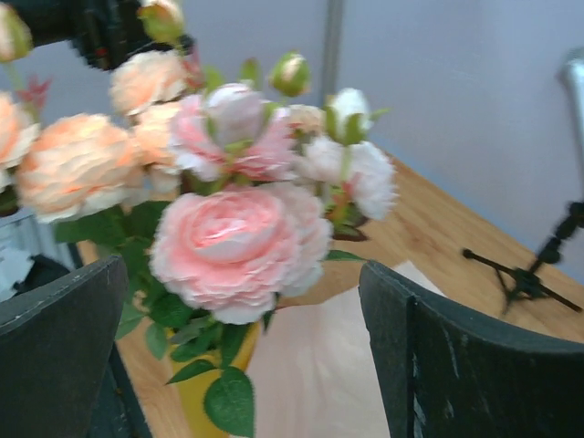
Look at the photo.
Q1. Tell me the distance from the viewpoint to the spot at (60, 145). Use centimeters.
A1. Approximately 21.2 centimeters.

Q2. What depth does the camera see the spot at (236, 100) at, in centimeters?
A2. Close to 19.9 centimeters.

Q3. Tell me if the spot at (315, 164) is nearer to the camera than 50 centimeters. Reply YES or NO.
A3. YES

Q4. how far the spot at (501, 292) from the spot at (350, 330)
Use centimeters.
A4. Roughly 26.9 centimeters in a straight line.

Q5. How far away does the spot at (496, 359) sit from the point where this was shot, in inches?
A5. Its depth is about 2.6 inches.

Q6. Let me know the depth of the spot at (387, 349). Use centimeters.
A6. It's about 11.7 centimeters away.

